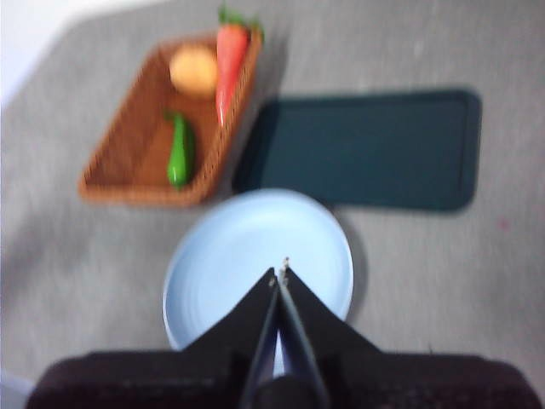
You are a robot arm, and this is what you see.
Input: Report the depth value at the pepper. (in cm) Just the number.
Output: 47.6
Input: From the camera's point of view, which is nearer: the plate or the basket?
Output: plate
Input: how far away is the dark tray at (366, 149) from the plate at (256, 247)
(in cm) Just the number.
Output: 16.5
